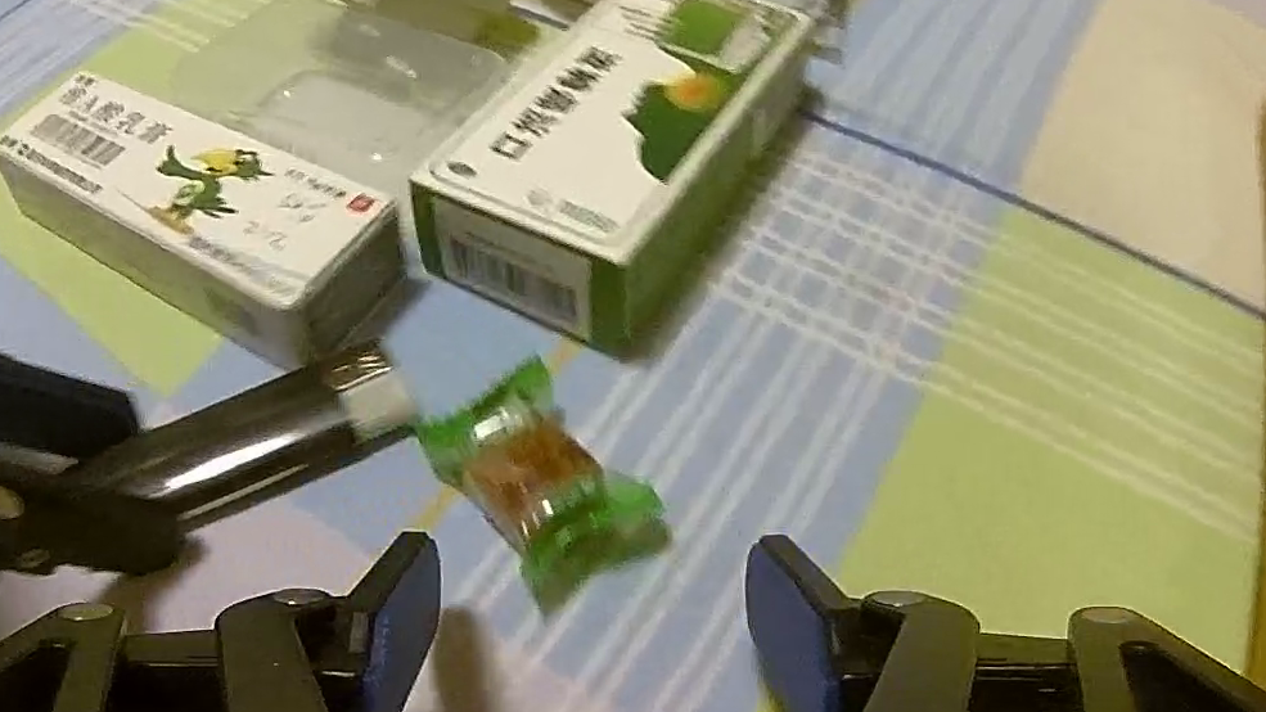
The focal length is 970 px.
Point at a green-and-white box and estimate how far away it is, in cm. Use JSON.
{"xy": [606, 169], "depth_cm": 21.3}
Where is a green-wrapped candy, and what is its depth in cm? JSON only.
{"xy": [544, 481], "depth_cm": 17.7}
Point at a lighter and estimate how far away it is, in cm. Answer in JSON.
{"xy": [258, 440], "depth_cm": 18.9}
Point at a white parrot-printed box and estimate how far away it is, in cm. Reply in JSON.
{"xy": [196, 206], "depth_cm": 21.1}
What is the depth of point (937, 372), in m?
0.212
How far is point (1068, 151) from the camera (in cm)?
26.0
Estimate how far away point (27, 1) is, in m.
0.332
